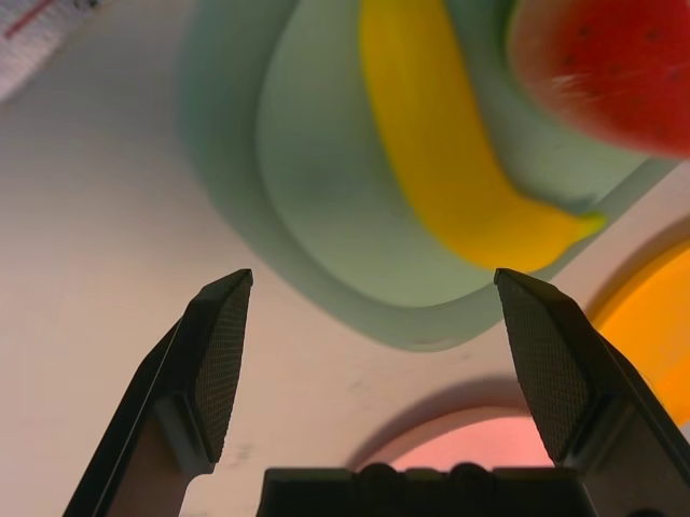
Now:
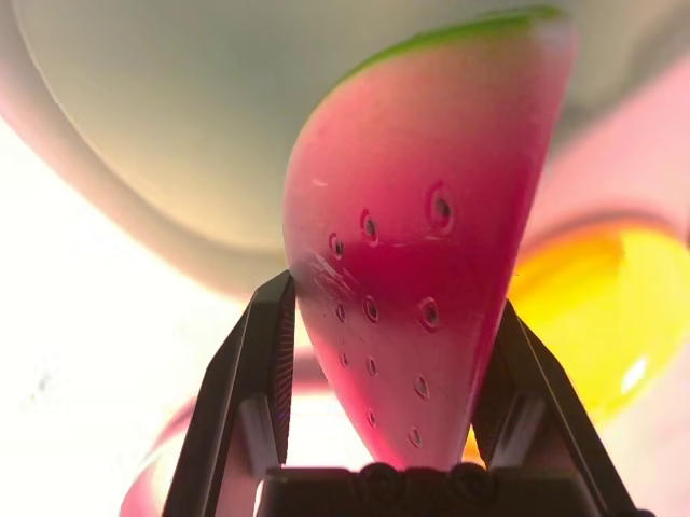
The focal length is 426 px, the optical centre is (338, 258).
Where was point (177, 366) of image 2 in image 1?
[332, 434]
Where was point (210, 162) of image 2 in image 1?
[370, 250]
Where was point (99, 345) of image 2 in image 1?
[267, 425]
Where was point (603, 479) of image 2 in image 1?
on the gripper
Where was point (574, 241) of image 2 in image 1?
[672, 270]
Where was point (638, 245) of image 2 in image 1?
out of view
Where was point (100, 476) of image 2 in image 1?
out of view
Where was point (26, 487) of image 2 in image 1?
out of view
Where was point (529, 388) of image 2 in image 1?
on the gripper
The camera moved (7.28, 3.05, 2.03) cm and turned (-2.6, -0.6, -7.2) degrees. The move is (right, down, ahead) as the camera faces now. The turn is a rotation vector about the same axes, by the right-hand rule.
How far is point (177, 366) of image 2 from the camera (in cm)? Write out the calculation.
In image 1: (332, 434)
Lens distortion: small
Without the rotation = (332, 434) rotated by (2.6, 0.6, 7.2) degrees = (316, 410)
Shift in x = 316 - 177 = 139 px
Pixels from centre = 316 - 338 = -22 px
Depth = (focal length * move right - pixels from centre * move ahead) / shift = (426 * 7.28 - (-22) * 2.03) / 139 = (3101.28 - (-44.66)) / 139 = 3145.94 / 139 = 22.6 cm
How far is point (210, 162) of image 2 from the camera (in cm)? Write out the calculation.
In image 1: (370, 250)
Lens distortion: small
Without the rotation = (370, 250) rotated by (2.6, 0.6, 7.2) degrees = (377, 235)
Shift in x = 377 - 210 = 167 px
Pixels from centre = 377 - 338 = 39 px
Depth = (focal length * move right - pixels from centre * move ahead) / shift = (426 * 7.28 - 39 * 2.03) / 167 = (3101.28 - 79.17) / 167 = 3022.11 / 167 = 18.1 cm
